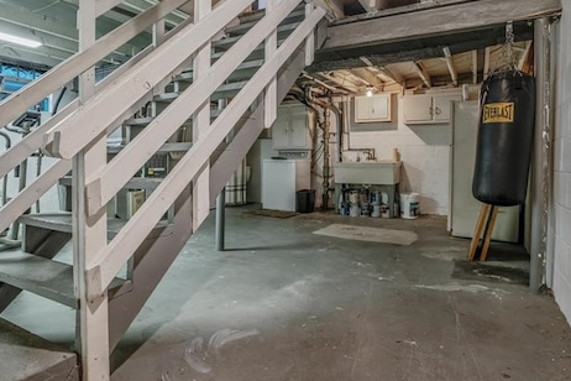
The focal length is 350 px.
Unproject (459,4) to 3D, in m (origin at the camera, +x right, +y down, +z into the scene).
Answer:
(1.38, -1.50, 2.80)

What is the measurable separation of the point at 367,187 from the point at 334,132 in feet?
4.97

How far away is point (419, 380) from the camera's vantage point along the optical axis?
1.69 meters

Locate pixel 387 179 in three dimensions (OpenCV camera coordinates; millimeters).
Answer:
(1876, -217, 6621)

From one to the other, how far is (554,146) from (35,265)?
343 cm

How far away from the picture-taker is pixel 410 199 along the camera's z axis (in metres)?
6.55

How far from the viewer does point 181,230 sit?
1.72m

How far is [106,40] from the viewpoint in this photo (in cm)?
223

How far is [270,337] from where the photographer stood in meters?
2.05

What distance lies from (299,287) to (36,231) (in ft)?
6.15

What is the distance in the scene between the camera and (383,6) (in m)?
3.36

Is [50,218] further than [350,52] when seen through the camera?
No

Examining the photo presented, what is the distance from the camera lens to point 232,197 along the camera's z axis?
26.8 feet

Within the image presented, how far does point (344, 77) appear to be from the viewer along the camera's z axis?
6661mm

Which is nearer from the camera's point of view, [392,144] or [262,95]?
[262,95]

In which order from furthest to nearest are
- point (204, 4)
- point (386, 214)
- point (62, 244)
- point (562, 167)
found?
point (386, 214)
point (562, 167)
point (62, 244)
point (204, 4)

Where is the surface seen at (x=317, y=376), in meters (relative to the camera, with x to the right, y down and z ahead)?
(0.14, 0.85, 1.68)

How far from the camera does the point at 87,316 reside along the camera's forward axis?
1.34 m

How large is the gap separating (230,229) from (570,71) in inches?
166

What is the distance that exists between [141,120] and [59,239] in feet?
2.95

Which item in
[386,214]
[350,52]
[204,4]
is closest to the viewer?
[204,4]

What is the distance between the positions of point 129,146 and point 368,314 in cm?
185

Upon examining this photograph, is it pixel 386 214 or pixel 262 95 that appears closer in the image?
pixel 262 95
